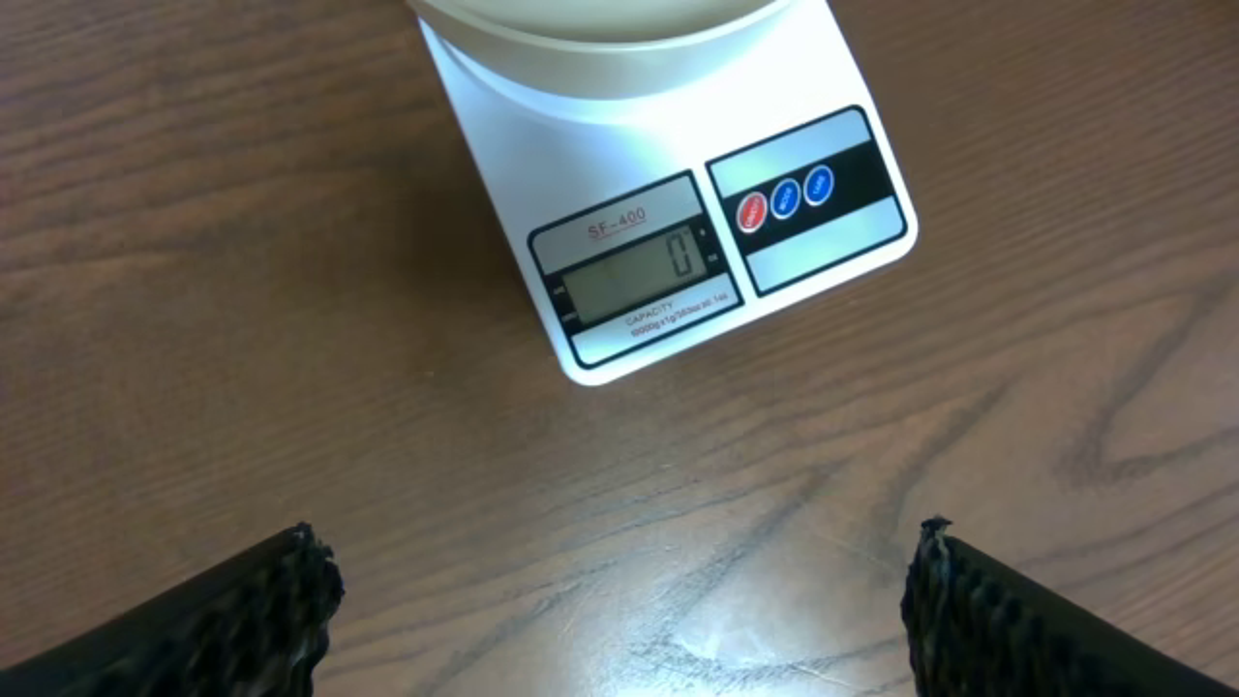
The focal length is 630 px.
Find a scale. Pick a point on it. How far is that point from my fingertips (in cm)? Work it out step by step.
Where the fingertips would meet: at (617, 572), depth ≈ 9.5 cm
Scale: at (703, 200), depth ≈ 23.7 cm
Ahead = object depth - fingertip depth = 23.7 - 9.5 = 14.2 cm
Right of the fingertips ≈ 3.1 cm
Down from the fingertips ≈ -9.0 cm
Distance = √(ahead² + right² + down²) = √(14.2² + 3.1² + (-9.0)²) = 17.1 cm
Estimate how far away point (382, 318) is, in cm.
24.5
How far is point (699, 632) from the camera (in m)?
0.240
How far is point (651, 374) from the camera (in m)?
0.249
